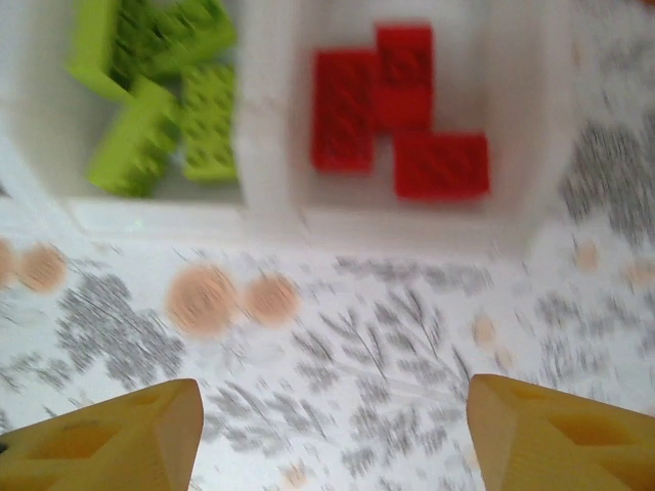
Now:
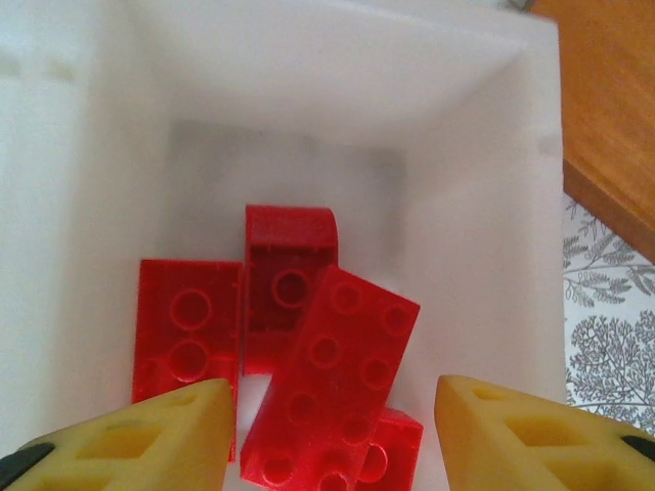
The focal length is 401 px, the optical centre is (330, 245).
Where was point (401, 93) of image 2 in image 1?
out of view
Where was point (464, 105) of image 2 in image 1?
out of view
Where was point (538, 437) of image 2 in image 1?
on the gripper
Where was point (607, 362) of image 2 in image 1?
out of view
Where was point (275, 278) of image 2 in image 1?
[393, 58]
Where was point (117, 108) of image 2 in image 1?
out of view
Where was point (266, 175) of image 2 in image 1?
[386, 13]
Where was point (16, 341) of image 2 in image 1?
[279, 21]
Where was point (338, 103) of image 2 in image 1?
out of view
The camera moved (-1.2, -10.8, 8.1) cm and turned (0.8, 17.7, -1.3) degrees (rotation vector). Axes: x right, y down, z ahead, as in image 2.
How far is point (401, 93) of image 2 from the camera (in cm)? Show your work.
In image 1: out of view, so can't triangulate
Depth ≈ 13.5 cm
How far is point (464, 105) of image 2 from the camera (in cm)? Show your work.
In image 1: out of view, so can't triangulate
Depth ≈ 13.0 cm
